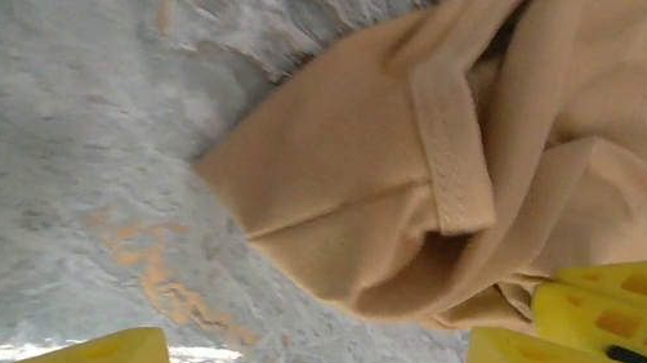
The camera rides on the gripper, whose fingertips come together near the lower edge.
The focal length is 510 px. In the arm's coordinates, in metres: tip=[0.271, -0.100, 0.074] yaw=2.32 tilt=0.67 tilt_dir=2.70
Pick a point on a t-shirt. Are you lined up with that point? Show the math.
T-shirt: at (380, 179)
Where the gripper would land if it went straight down: (184, 251)
Gap right in the picture ≈ 0.045 m
Gap up in the picture ≈ 0.021 m
Picture right, in the arm's axes = (cos(yaw), sin(yaw)) = (cos(2.32), sin(2.32)) = (-0.681, 0.732)
Picture up, in the arm's axes = (-sin(yaw), cos(yaw)) = (-0.732, -0.681)
Move = gap right · picture right + gap up · picture up = 0.045 · (-0.681, 0.732) + 0.021 · (-0.732, -0.681) = (-0.046, 0.019) m
Goal = tip + move = (0.271, -0.100) + (-0.046, 0.019) = (0.225, -0.081) m
Length of the move = √((-0.046)² + 0.019²) = 0.050 m
Lined up (within 0.02 m)? 0.050 ≥ 0.02, so no
